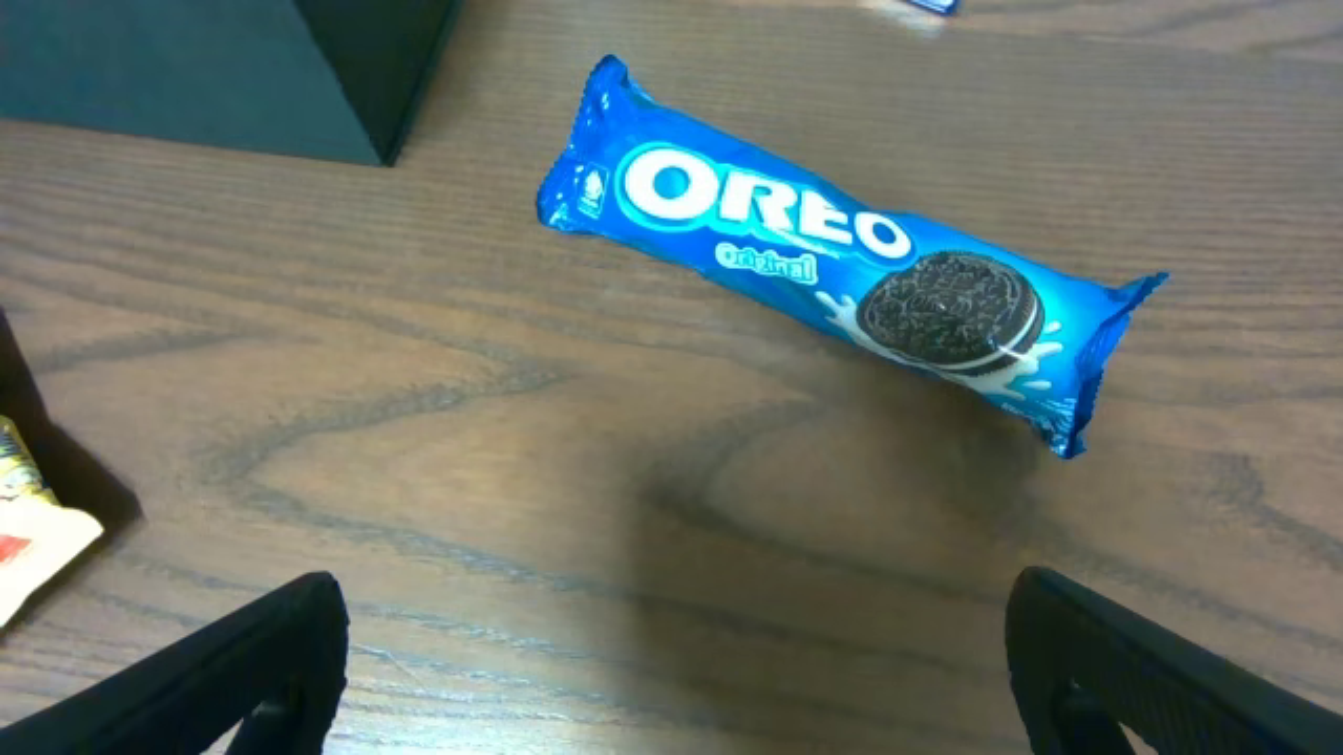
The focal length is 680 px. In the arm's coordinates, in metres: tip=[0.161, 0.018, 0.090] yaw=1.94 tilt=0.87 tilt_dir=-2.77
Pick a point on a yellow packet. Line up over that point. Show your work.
Yellow packet: at (49, 531)
Spot straight below the gripper: (667, 659)
Offset right in the picture ≈ -0.171 m
Offset up in the picture ≈ 0.030 m
Picture right, in the arm's axes = (cos(yaw), sin(yaw)) = (cos(1.94), sin(1.94)) = (-0.361, 0.933)
Picture up, in the arm's axes = (-sin(yaw), cos(yaw)) = (-0.933, -0.361)
Move = offset right · picture right + offset up · picture up = -0.171 · (-0.361, 0.933) + 0.030 · (-0.933, -0.361) = (0.034, -0.170) m
Goal = tip + move = (0.161, 0.018) + (0.034, -0.170) = (0.195, -0.152) m
Distance to move = √(0.034² + (-0.170)²) = 0.173 m
Lined up to begin with (within 0.02 m)? 0.173 ≥ 0.02, so no
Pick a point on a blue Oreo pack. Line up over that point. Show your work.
Blue Oreo pack: at (659, 185)
Spot straight below the gripper: (667, 659)
Offset right in the picture ≈ -0.003 m
Offset up in the picture ≈ 0.130 m
Picture right, in the arm's axes = (cos(yaw), sin(yaw)) = (cos(1.94), sin(1.94)) = (-0.361, 0.933)
Picture up, in the arm's axes = (-sin(yaw), cos(yaw)) = (-0.933, -0.361)
Move = offset right · picture right + offset up · picture up = -0.003 · (-0.361, 0.933) + 0.130 · (-0.933, -0.361) = (-0.120, -0.050) m
Goal = tip + move = (0.161, 0.018) + (-0.120, -0.050) = (0.041, -0.032) m
Distance to move = √((-0.120)² + (-0.050)²) = 0.130 m
Lined up to begin with (within 0.02 m)? 0.130 ≥ 0.02, so no
